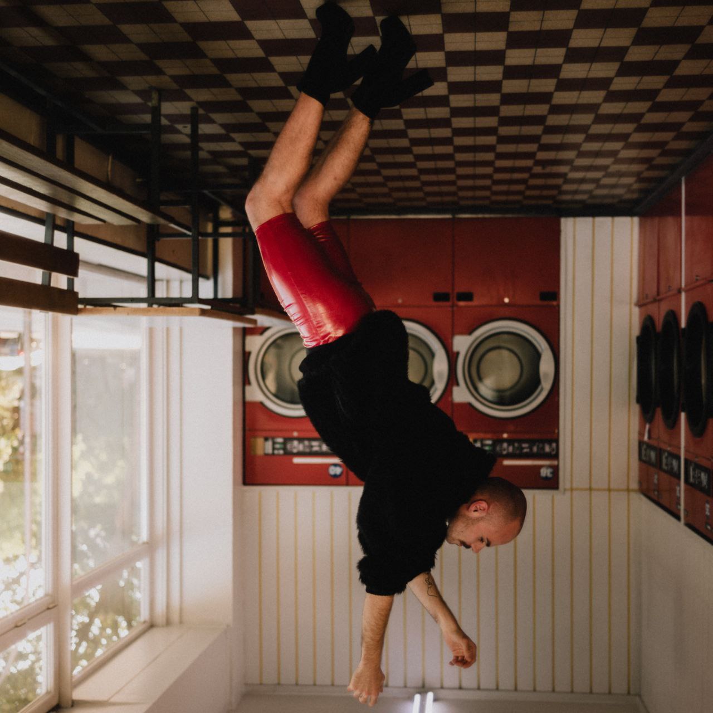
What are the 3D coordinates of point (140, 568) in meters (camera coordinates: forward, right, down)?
(4.65, -1.36, 1.33)

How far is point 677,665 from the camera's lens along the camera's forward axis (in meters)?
3.88

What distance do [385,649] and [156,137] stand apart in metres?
3.62

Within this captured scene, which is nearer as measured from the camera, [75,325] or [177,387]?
[75,325]

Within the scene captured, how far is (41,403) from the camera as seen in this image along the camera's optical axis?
3.55 metres

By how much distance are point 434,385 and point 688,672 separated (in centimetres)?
215

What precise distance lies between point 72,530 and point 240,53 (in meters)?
2.54

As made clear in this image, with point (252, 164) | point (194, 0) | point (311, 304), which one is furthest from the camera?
point (252, 164)

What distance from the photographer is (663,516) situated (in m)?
4.14

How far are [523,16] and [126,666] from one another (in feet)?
12.2

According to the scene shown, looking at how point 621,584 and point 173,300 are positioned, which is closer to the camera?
point 173,300

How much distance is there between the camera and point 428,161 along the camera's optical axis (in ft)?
12.5

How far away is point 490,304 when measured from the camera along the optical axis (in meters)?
4.85

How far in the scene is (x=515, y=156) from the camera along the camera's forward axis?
3719 millimetres

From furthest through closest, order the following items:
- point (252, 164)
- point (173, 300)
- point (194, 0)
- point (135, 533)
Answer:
point (135, 533) > point (252, 164) > point (173, 300) > point (194, 0)

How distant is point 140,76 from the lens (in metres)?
2.69

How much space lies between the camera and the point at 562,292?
15.9 feet

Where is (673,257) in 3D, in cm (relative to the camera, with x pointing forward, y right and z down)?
(395, 169, -53)

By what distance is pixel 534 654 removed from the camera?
4.84 m

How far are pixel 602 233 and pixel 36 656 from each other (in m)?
4.04

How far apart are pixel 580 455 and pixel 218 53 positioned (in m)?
3.46

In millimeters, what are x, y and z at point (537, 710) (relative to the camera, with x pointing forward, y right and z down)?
(4684, 1146, 2244)

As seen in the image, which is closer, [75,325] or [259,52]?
[259,52]
